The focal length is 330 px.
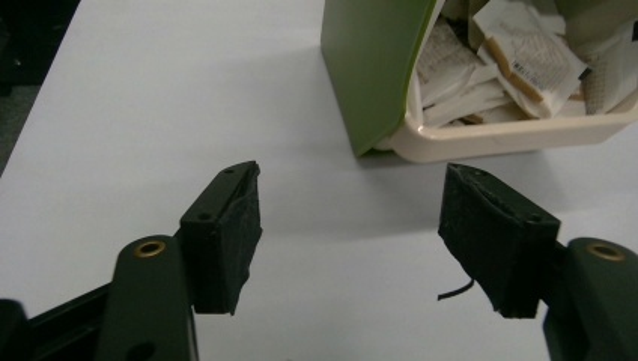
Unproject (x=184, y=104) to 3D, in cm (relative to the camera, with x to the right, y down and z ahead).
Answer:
(-9.0, -5.1, 21.7)

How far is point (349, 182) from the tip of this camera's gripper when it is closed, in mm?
83

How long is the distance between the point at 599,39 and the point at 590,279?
179 mm

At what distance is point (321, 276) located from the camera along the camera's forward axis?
164 mm

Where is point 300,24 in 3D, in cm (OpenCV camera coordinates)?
(-1.6, -13.4, 27.9)

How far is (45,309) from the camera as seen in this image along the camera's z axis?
144mm

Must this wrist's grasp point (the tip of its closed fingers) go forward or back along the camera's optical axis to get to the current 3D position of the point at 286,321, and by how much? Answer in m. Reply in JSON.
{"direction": "forward", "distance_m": 0.037}

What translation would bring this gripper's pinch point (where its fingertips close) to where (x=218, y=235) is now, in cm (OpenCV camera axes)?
(-3.1, 0.4, -4.3)

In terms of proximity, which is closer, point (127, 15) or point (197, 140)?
point (197, 140)

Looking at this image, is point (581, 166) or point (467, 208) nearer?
point (467, 208)

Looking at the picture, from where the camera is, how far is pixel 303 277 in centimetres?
16.2

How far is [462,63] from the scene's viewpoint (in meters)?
0.17

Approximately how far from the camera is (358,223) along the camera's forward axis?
7.15 inches

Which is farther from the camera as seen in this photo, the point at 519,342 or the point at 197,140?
the point at 197,140

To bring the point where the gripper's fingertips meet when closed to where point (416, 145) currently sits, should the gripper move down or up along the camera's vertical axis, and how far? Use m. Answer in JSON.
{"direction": "up", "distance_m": 0.023}

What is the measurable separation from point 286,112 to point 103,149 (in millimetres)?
114

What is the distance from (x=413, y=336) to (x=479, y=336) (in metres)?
0.03

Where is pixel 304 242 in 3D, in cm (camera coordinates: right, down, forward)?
(-0.8, 3.3, 17.2)

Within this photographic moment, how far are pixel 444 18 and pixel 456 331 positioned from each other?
16.6 cm

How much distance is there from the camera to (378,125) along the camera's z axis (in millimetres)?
164

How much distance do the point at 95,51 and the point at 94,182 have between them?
0.12 meters

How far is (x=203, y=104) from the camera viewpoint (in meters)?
0.22

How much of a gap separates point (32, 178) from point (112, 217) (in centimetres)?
5.4

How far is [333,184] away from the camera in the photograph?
0.19 metres

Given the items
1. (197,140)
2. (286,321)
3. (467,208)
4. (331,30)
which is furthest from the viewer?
(331,30)

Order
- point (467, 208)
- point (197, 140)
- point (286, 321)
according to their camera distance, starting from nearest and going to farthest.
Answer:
point (467, 208) → point (286, 321) → point (197, 140)

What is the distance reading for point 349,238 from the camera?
0.18 meters
